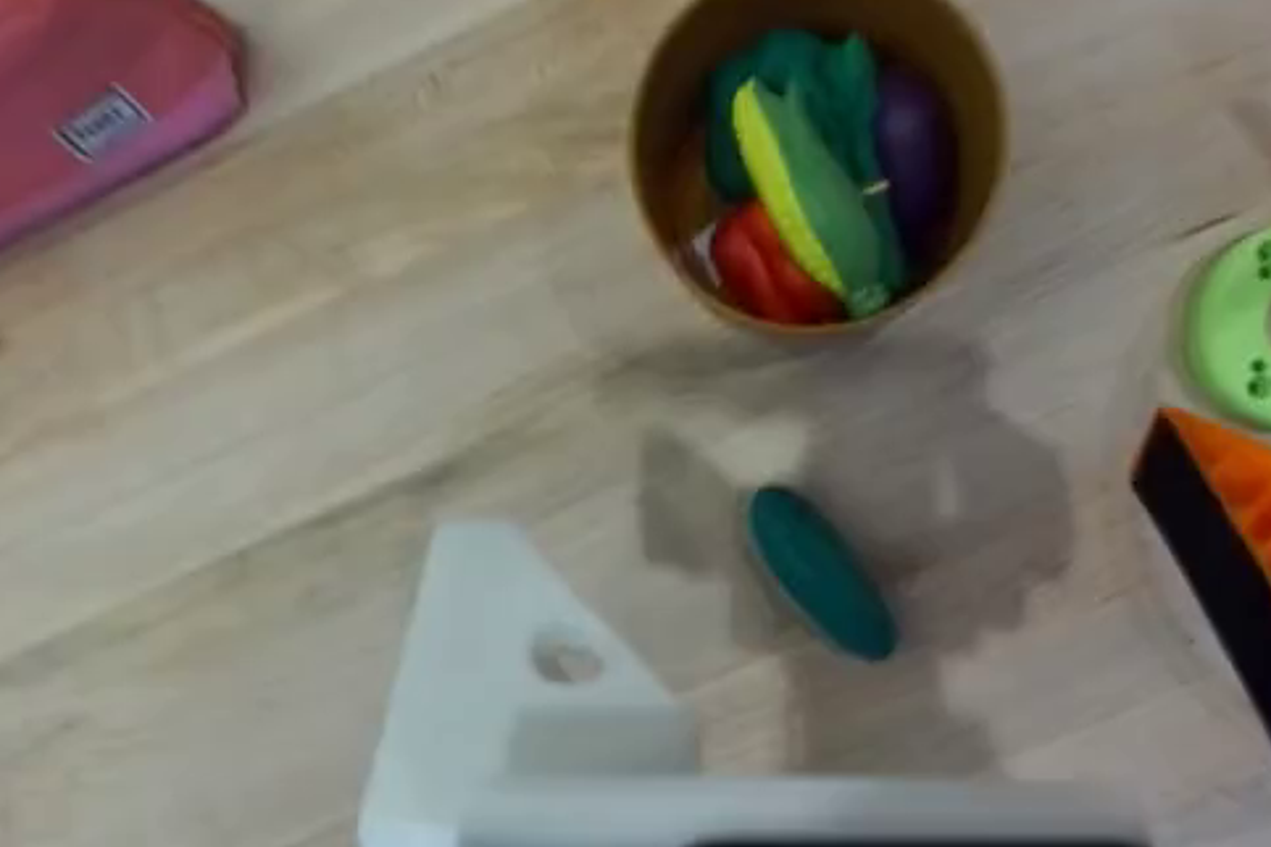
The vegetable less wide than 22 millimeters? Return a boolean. false
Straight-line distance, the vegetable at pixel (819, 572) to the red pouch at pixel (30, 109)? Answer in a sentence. The 3D distance between the vegetable and the red pouch comes to 389 millimeters.
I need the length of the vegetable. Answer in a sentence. The estimate for the length of the vegetable is 90 millimeters.
